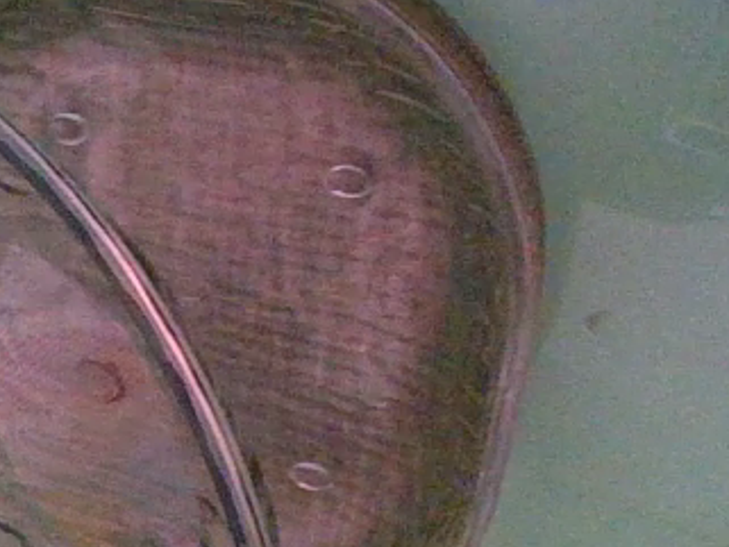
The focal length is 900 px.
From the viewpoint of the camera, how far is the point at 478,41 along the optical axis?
17.9 cm

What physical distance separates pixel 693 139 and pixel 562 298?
1.59 inches

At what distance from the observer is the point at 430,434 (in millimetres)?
183

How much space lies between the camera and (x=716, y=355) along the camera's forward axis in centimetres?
18.9

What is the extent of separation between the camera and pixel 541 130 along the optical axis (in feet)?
0.60

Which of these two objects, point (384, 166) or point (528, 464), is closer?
point (384, 166)

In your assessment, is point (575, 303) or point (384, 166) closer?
point (384, 166)

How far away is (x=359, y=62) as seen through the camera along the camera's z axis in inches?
6.15

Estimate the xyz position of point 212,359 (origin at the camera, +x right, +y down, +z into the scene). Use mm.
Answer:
(-35, 20, 199)

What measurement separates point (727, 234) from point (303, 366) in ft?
0.29

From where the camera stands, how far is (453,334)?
6.80 inches

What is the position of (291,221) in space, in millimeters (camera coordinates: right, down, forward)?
(-15, -10, 180)

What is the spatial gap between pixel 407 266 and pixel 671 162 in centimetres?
5.4

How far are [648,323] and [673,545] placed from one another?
0.06 meters

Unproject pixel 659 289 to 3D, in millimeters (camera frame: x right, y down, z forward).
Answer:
(59, 4, 188)

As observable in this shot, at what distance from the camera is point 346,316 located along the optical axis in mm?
184

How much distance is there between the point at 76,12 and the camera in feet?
0.56

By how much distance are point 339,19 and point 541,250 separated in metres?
0.06

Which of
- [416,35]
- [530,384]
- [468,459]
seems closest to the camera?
[416,35]

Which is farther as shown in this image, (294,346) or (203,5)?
(294,346)

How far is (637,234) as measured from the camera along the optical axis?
0.606ft

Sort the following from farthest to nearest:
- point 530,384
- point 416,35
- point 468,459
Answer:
point 530,384, point 468,459, point 416,35
